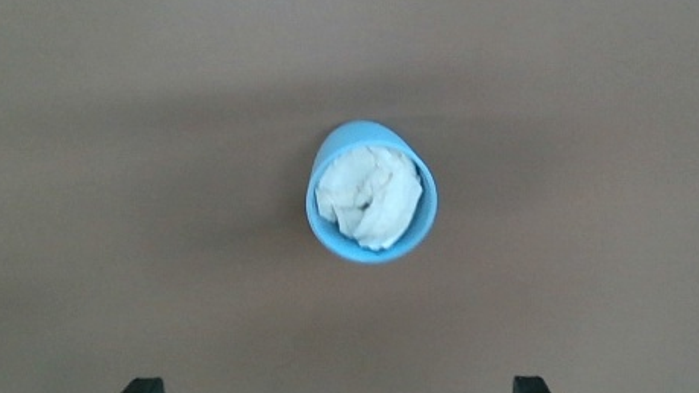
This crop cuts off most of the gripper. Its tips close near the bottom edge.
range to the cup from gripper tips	0.232 m
